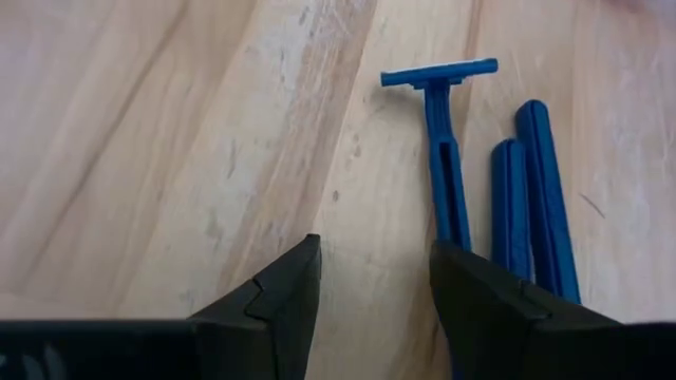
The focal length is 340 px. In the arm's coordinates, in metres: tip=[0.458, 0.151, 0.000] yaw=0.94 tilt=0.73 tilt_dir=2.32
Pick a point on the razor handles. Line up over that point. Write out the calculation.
Razor handles: at (455, 228)
Spot straight below the gripper: (372, 248)
Offset right in the picture ≈ 0.025 m
Offset up in the picture ≈ 0.006 m
Picture right, in the arm's axes = (cos(yaw), sin(yaw)) = (cos(0.94), sin(0.94)) = (0.590, 0.808)
Picture up, in the arm's axes = (-sin(yaw), cos(yaw)) = (-0.808, 0.590)
Move = offset right × picture right + offset up × picture up = 0.025 × (0.590, 0.808) + 0.006 × (-0.808, 0.590) = (0.010, 0.024) m
Target = tip + move = (0.458, 0.151) + (0.010, 0.024) = (0.468, 0.175) m
Length of the move = √(0.010² + 0.024²) = 0.026 m
Already lined up (within 0.02 m)? 0.026 ≥ 0.02, so no
